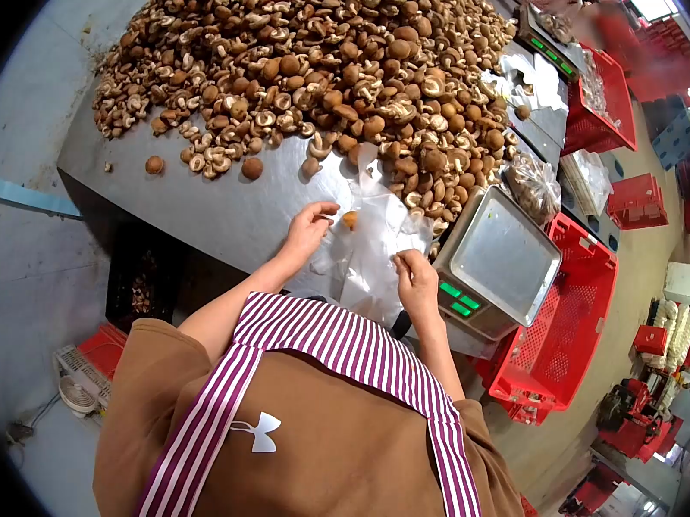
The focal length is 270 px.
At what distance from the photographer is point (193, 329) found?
34.0 cm

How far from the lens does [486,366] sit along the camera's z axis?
0.72 m

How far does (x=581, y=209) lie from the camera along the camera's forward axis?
1.42 m

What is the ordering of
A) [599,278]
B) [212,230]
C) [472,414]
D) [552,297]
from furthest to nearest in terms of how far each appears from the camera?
[552,297] > [599,278] > [212,230] > [472,414]

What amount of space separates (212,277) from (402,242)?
1.19m

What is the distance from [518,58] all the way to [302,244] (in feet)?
3.06

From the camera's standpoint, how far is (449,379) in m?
0.40

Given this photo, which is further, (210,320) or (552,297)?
(552,297)

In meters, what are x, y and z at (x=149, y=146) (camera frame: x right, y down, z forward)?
(-0.581, -0.324, 0.564)

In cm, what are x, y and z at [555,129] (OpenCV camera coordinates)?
(76.0, -47.7, 65.0)

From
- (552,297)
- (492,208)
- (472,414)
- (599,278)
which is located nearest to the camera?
(472,414)

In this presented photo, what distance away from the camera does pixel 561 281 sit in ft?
3.07

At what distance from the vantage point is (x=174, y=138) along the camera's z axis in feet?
1.86

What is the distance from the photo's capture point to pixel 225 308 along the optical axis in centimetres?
36.5

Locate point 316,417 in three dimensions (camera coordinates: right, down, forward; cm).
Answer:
(-2.7, 13.6, 19.7)

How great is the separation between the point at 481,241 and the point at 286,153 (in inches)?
19.87

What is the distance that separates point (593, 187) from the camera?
1.31 metres

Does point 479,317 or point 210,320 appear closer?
point 210,320

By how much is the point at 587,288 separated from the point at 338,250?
1033mm

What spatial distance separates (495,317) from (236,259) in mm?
681

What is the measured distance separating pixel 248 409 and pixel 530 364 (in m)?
1.23

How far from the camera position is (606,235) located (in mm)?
1497

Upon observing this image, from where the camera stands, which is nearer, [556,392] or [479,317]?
[479,317]
